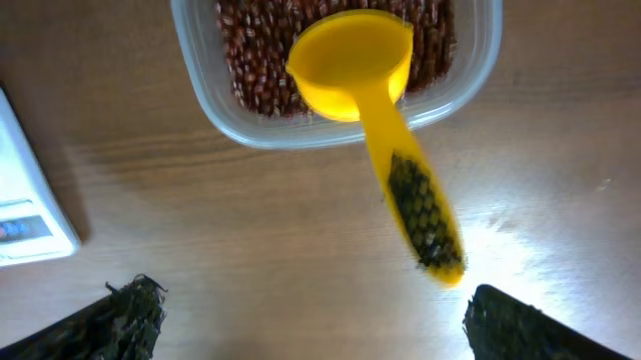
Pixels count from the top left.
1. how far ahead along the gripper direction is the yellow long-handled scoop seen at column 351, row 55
Around 11.2 centimeters forward.
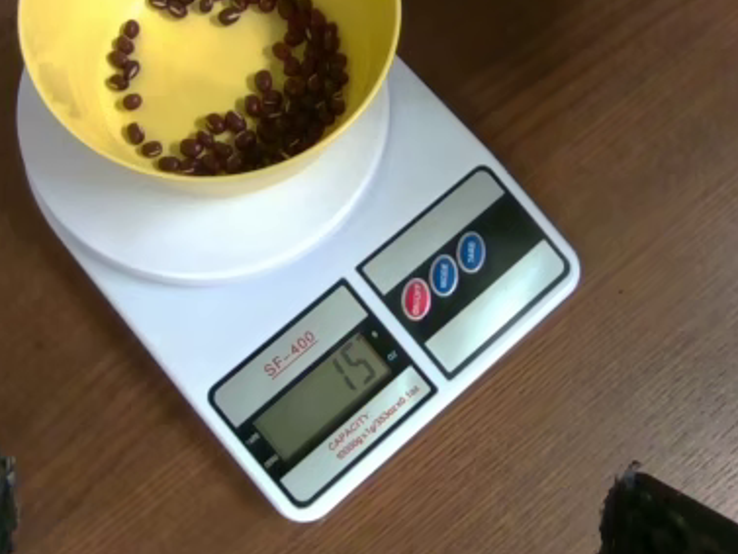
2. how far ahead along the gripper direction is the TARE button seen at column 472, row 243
Around 15.9 centimeters forward.
